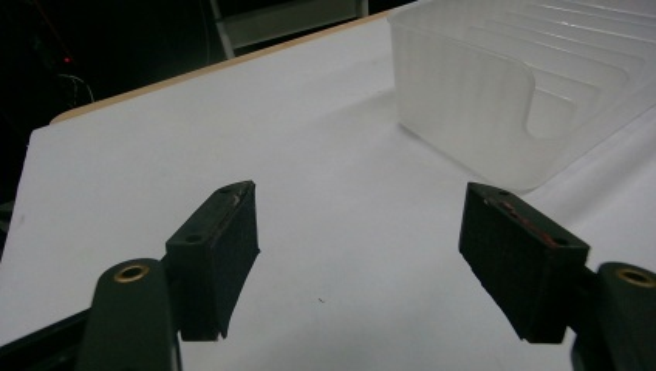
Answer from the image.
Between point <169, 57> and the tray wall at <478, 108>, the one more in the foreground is the tray wall at <478, 108>.
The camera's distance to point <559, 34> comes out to 31 centimetres.
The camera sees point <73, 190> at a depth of 29 centimetres.
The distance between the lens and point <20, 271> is 23 centimetres.
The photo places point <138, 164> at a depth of 31 centimetres.
